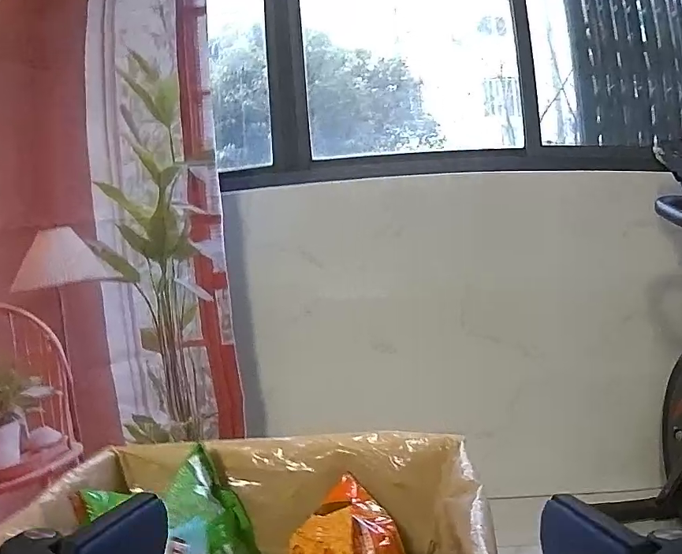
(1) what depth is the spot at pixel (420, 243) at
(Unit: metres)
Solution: 1.66
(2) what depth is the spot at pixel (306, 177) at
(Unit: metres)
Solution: 1.78
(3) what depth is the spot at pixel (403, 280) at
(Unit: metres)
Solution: 1.68
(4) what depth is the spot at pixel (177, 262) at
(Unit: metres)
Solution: 1.42
